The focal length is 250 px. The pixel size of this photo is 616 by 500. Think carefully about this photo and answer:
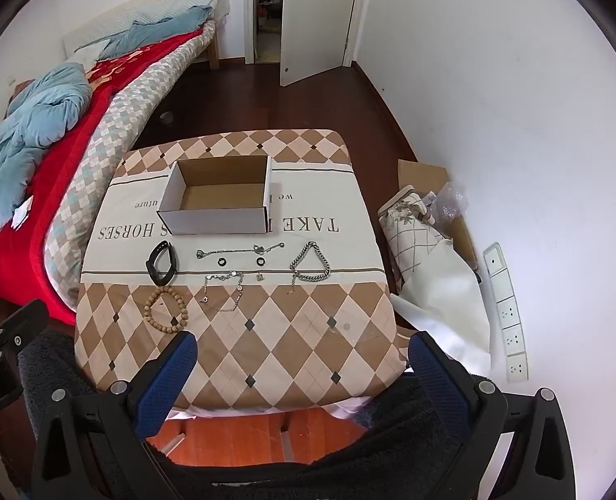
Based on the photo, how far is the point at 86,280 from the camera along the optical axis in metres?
0.341

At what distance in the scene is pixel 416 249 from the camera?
0.721 metres

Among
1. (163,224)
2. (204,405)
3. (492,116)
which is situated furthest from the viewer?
(492,116)

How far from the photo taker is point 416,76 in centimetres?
96.8

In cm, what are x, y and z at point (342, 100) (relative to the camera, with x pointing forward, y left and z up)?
(147.3, -23.3, 100.6)

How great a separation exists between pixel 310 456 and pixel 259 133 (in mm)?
917

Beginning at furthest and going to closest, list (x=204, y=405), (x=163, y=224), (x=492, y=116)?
1. (x=492, y=116)
2. (x=163, y=224)
3. (x=204, y=405)

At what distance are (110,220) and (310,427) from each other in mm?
771

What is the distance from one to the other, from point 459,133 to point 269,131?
2.394 feet

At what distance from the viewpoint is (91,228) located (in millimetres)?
452

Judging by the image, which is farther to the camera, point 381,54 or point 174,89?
point 174,89

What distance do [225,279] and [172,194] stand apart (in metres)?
0.183

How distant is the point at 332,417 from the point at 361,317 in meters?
0.499

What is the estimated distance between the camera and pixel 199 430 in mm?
577

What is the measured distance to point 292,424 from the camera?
0.626 meters

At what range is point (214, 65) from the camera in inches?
64.13

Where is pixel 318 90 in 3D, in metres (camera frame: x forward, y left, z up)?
(1.518, -0.079, 1.124)

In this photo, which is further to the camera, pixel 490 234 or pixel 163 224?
pixel 490 234

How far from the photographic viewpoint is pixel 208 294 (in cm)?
36.2

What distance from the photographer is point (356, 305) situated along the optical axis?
376 millimetres

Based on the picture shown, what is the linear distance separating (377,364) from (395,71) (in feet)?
5.080

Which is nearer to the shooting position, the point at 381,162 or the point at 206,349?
the point at 206,349

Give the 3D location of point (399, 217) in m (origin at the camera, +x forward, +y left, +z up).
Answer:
(0.773, -0.294, 0.108)
